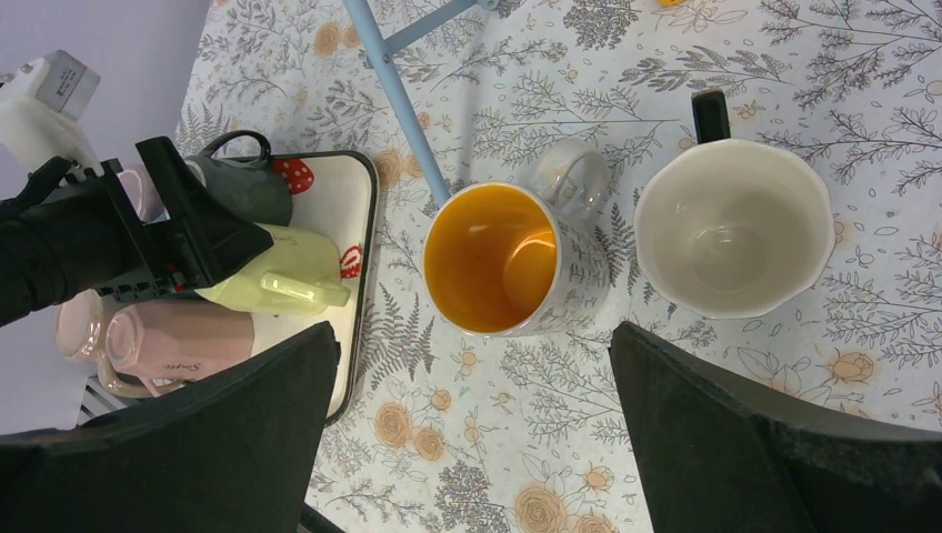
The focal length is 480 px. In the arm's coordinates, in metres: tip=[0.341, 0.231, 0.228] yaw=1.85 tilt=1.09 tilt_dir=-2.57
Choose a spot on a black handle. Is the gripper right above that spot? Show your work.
Black handle: pixel (711, 119)
Where the gripper would land: (625, 334)
Error right in the image: about 0.068 m
Error up in the image: about 0.104 m
Image right, in the arm's axes = (cos(yaw), sin(yaw)) = (cos(1.85), sin(1.85)) = (-0.276, 0.961)
Image up, in the arm's axes = (-sin(yaw), cos(yaw)) = (-0.961, -0.276)
Move = error right * image right + error up * image up = 0.068 * (-0.276, 0.961) + 0.104 * (-0.961, -0.276) = (-0.119, 0.037) m
Goal = tip + move = (0.341, 0.231) + (-0.119, 0.037) = (0.222, 0.268) m
Length of the move = sqrt((-0.119)^2 + 0.037^2) = 0.125 m
Lined up (within 0.02 m)? 0.125 >= 0.02, so no
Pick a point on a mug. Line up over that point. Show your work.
Mug: pixel (734, 224)
Where the gripper would land: (625, 334)
Error right in the image: about 0.075 m
Error up in the image: about 0.070 m
Image right, in the arm's axes = (cos(yaw), sin(yaw)) = (cos(1.85), sin(1.85)) = (-0.276, 0.961)
Image up, in the arm's axes = (-sin(yaw), cos(yaw)) = (-0.961, -0.276)
Move = error right * image right + error up * image up = 0.075 * (-0.276, 0.961) + 0.070 * (-0.961, -0.276) = (-0.088, 0.053) m
Goal = tip + move = (0.341, 0.231) + (-0.088, 0.053) = (0.253, 0.284) m
Length of the move = sqrt((-0.088)^2 + 0.053^2) = 0.103 m
Lined up to begin with (within 0.02 m)? 0.103 >= 0.02, so no
